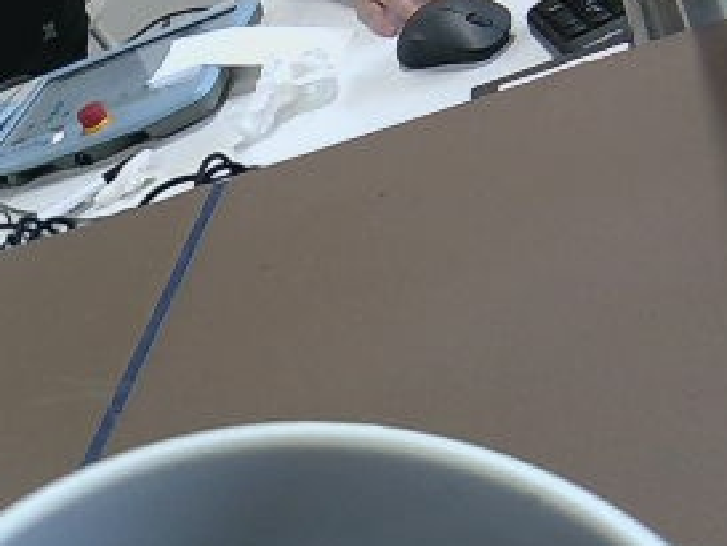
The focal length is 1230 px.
How far from the camera would you say the spot at pixel (629, 123) is (cm)? Use a full sentence.
The distance from the camera to the spot at pixel (629, 123) is 63.6cm.
Looking at this photo, what's the depth of the spot at pixel (640, 193) (cm)? Use a full sentence.
The spot at pixel (640, 193) sits 58.2cm from the camera.
Which sits closer to the camera, the spot at pixel (675, 320) or the spot at pixel (283, 243), in this frame? Use a full sentence.
In this photo, of the spot at pixel (675, 320) and the spot at pixel (283, 243), the one closer to the camera is the spot at pixel (675, 320).
What's the distance to the spot at pixel (65, 195) from the camera position (cm)? Use a full sentence.
The depth at the spot at pixel (65, 195) is 116.2cm.
Estimate the real-world distance between the spot at pixel (675, 320) and the spot at pixel (65, 195). I need it in cm. Use a full sentence.
The spot at pixel (65, 195) lies at a distance from the spot at pixel (675, 320) of about 78.2cm.
Which sits in front relative to the camera, the spot at pixel (672, 387) or the spot at pixel (11, 291)? Use a full sentence.
Of the spot at pixel (672, 387) and the spot at pixel (11, 291), the one in front from the camera's view is the spot at pixel (672, 387).
What distance is there between the spot at pixel (629, 123) and the spot at pixel (283, 243) (cm)? Use a full sentence.
The Euclidean distance from the spot at pixel (629, 123) to the spot at pixel (283, 243) measures 18.7cm.
